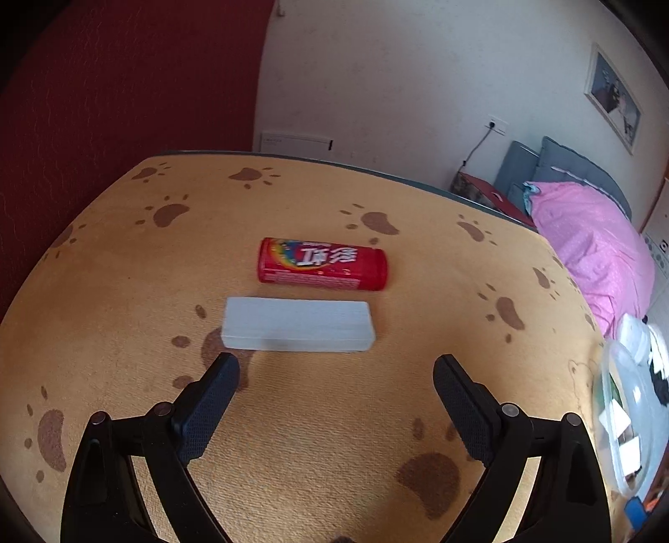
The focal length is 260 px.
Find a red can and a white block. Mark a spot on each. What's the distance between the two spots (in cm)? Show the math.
Red can: pixel (284, 261), depth ≈ 16.6 cm
White block: pixel (254, 323), depth ≈ 14.3 cm
Difference across the image ≈ 4.0 cm
Depth difference = 16.6 − 14.3 = 2.3 cm
Distance = √(difference across the image² + depth difference²) = √(4.0² + 2.3²) = 4.6 cm
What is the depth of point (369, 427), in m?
0.128
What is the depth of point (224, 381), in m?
0.093
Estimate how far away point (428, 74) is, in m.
0.976
